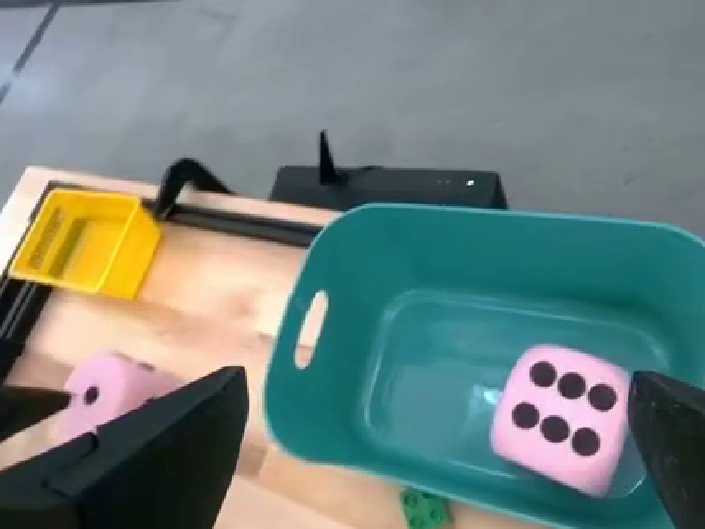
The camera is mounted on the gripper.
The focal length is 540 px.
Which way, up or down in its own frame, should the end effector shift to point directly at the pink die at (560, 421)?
down

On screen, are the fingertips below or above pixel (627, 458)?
Above.

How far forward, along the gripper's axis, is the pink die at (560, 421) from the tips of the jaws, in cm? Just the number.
19

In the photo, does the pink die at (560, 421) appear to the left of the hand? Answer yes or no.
No.

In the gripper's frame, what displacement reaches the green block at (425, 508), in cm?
right by 2 / down by 24 / forward by 23

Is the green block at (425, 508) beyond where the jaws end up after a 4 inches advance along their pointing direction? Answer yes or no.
Yes.

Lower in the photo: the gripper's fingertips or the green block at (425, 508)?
The green block at (425, 508).

